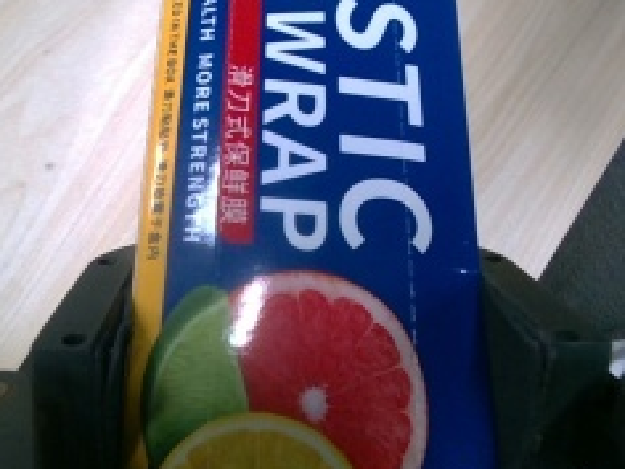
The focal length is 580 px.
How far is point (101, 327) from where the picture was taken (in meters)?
0.072

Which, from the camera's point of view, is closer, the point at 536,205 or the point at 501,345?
the point at 501,345

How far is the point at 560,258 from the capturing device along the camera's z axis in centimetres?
42.9

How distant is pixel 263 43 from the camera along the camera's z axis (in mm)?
99

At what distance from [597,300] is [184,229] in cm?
41.9

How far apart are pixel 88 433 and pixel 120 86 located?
216mm

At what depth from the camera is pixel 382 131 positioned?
0.097m

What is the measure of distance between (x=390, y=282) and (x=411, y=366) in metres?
0.013

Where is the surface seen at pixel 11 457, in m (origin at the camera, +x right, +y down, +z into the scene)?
(-0.030, 0.022, 0.053)

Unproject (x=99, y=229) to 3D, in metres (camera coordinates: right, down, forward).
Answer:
(-0.096, -0.003, 0.250)

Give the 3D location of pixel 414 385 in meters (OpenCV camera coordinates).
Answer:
(0.014, 0.021, 0.083)

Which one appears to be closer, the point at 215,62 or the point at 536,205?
the point at 215,62

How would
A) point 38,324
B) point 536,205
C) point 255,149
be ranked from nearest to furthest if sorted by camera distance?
point 255,149, point 38,324, point 536,205

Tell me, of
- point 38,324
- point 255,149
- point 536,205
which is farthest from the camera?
point 536,205

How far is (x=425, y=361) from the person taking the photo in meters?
0.085

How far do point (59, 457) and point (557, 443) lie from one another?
65 mm

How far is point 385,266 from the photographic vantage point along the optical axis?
0.293 feet

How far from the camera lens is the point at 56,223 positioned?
0.801ft

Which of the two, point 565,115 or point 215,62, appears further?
point 565,115

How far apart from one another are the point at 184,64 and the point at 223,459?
0.062m

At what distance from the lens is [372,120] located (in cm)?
9.8

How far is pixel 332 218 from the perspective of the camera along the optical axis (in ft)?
0.295
